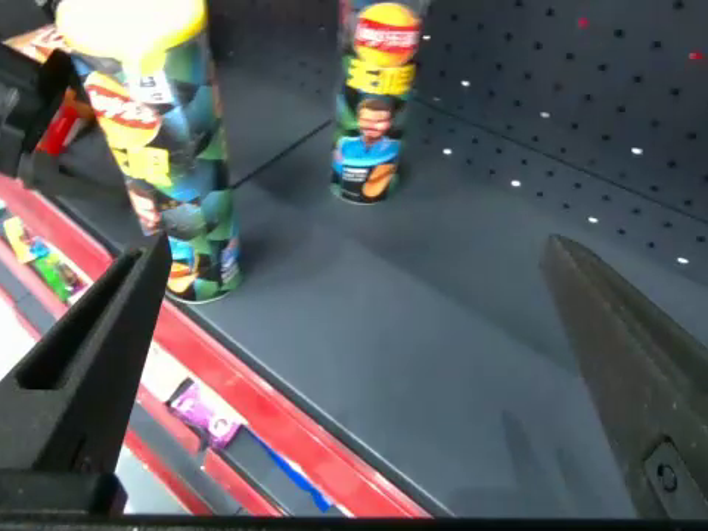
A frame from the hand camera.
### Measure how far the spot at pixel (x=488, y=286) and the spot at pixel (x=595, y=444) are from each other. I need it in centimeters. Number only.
12.9

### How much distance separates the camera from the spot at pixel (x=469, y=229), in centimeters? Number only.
43.3

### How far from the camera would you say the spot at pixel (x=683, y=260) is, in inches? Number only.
16.2

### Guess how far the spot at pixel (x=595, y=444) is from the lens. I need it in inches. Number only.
12.3

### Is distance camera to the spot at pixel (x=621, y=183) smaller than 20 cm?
No

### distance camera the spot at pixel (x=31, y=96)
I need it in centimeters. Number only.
33.3

